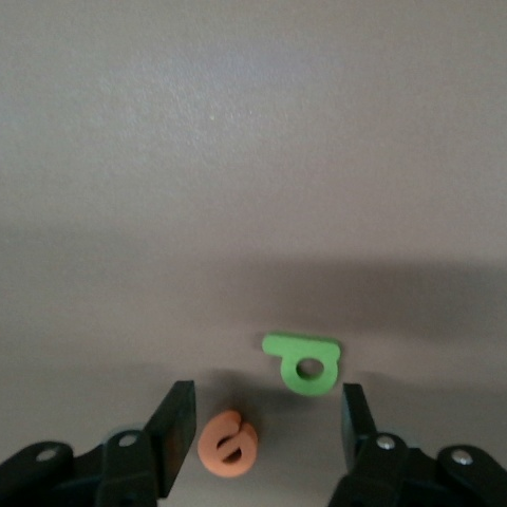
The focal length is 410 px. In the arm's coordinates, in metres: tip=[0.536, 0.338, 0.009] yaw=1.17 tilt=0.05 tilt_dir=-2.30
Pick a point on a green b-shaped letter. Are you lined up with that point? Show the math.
Green b-shaped letter: pixel (293, 348)
Going straight down, the gripper lands at: (274, 387)
Gap right in the image: about 0.009 m
Gap up in the image: about 0.020 m
Image right, in the arm's axes = (cos(yaw), sin(yaw)) = (cos(1.17), sin(1.17)) = (0.390, 0.921)
Image up, in the arm's axes = (-sin(yaw), cos(yaw)) = (-0.921, 0.390)
Move = gap right * image right + gap up * image up = 0.009 * (0.390, 0.921) + 0.020 * (-0.921, 0.390) = (-0.015, 0.016) m
New position = tip + move = (0.536, 0.338) + (-0.015, 0.016) = (0.521, 0.354) m
Length of the move = sqrt((-0.015)^2 + 0.016^2) = 0.022 m
Lined up (within 0.02 m)? 0.022 >= 0.02, so no
